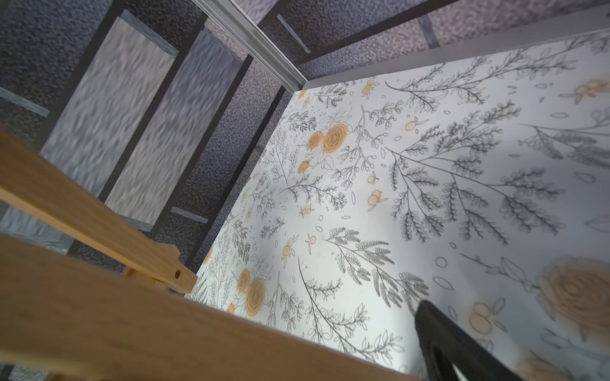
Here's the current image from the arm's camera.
So is the point at x=372, y=162 further from the camera than 50 cm, would you say? Reply YES or NO.

NO.

Tell me how far into the scene the point at x=155, y=112 sits, measured from the camera. Reply in plain English.

The camera's distance to the point at x=155, y=112 comes out to 36.9 cm.

is the point at x=362, y=90 closer than 10 cm to the camera
Reply YES or NO.

NO.

Between the point at x=362, y=90 and the point at x=155, y=112, what's the distance? Reply in plain English.

From the point at x=362, y=90 to the point at x=155, y=112 it is 34.8 cm.

